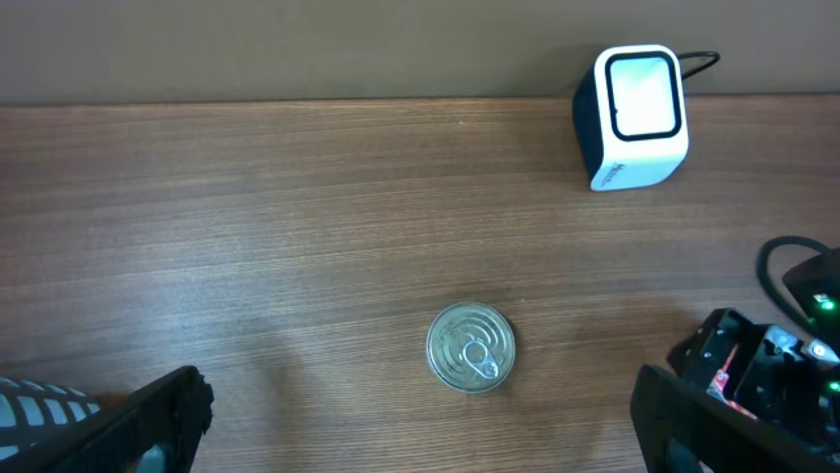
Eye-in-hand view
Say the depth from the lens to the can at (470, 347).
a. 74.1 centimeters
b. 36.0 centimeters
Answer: b. 36.0 centimeters
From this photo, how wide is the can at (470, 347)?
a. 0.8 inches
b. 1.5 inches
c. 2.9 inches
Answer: c. 2.9 inches
